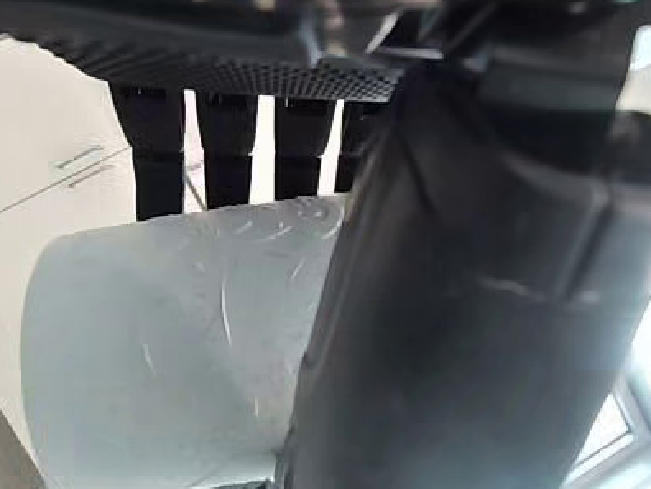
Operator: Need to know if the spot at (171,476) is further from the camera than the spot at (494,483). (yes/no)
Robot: yes
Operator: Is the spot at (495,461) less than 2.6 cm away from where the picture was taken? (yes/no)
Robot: no
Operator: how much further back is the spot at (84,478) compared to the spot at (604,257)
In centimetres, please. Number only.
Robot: 5
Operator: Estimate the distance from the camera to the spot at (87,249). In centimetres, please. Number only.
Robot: 10
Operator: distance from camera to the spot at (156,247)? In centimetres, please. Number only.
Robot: 10
